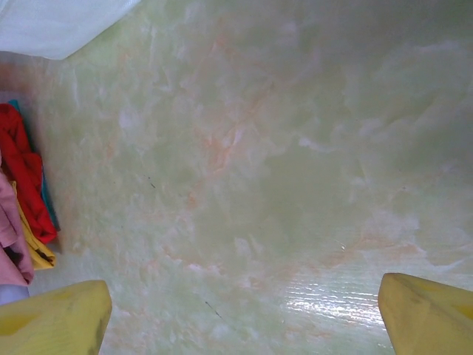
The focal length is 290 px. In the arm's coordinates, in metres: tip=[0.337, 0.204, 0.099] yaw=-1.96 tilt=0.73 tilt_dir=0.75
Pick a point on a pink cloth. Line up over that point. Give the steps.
Pink cloth: at (17, 271)
Going straight down, the gripper lands at: (340, 224)
Offset right in the picture ≈ -0.399 m
Offset up in the picture ≈ -0.119 m
Picture right, in the arm's axes = (cos(yaw), sin(yaw)) = (cos(-1.96), sin(-1.96)) = (-0.379, -0.925)
Picture up, in the arm's axes = (-sin(yaw), cos(yaw)) = (0.925, -0.379)
Move = offset right × picture right + offset up × picture up = -0.399 × (-0.379, -0.925) + (-0.119) × (0.925, -0.379) = (0.041, 0.414) m
Target = tip + move = (0.337, 0.204) + (0.041, 0.414) = (0.378, 0.618) m
Distance to move = √(0.041² + 0.414²) = 0.416 m
Lined up already (within 0.02 m)? 0.416 ≥ 0.02, so no
